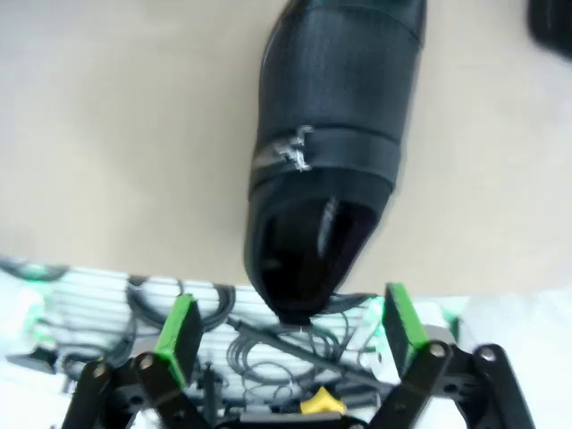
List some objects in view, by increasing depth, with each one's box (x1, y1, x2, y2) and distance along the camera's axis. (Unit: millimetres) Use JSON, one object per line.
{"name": "black object", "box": [244, 0, 426, 324], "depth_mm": 162}
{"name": "black object", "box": [0, 257, 69, 282], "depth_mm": 424}
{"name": "coiled black cable", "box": [126, 276, 236, 332], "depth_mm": 480}
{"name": "black object", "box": [5, 347, 58, 374], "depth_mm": 506}
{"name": "coiled black cable", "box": [321, 294, 376, 315], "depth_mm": 559}
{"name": "coiled black cable", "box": [58, 315, 138, 382], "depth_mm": 599}
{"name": "black object", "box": [61, 346, 106, 382], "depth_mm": 599}
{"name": "coiled black cable", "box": [227, 324, 341, 388], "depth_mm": 619}
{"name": "yellow plastic part", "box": [300, 387, 346, 414], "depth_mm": 678}
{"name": "coiled black cable", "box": [241, 361, 295, 406], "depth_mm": 701}

